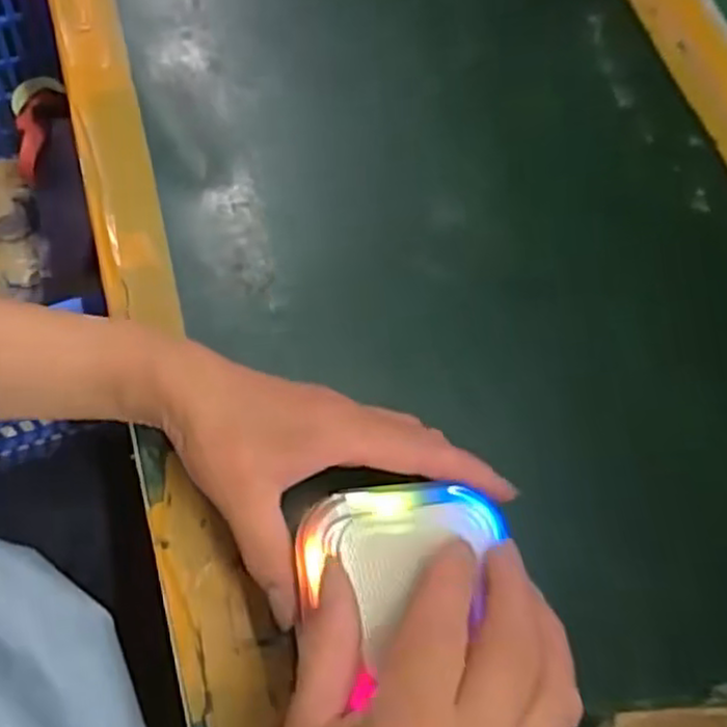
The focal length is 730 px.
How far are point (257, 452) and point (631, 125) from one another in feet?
1.10

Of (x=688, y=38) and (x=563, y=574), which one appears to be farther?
(x=688, y=38)

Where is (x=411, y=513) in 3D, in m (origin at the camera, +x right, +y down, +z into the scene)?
(0.016, 0.062, 0.324)

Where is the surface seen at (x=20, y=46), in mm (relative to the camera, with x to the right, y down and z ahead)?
(-405, -375, 778)

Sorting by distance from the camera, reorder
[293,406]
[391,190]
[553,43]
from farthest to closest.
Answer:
1. [553,43]
2. [391,190]
3. [293,406]

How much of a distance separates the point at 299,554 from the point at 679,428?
234 mm

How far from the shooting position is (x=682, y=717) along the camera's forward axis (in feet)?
1.12

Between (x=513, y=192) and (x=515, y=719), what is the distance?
0.30m

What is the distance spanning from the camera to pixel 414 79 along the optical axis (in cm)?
47.6

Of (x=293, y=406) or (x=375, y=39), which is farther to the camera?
(x=375, y=39)

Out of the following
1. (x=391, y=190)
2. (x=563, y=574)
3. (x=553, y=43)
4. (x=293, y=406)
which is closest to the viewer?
(x=293, y=406)

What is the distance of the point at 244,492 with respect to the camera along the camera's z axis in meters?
0.32

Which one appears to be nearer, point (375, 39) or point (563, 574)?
point (563, 574)

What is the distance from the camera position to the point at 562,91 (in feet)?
1.61

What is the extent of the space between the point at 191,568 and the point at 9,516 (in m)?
0.20

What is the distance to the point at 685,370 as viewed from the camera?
454mm

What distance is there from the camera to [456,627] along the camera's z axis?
0.28m

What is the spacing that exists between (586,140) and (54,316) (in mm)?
341

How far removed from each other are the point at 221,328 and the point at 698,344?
269mm

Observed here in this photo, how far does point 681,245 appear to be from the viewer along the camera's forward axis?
0.47 meters

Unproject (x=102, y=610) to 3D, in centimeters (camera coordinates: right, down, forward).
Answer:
(-16.9, 15.7, 45.7)

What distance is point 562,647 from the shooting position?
0.29 metres

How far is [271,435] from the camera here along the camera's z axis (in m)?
0.33
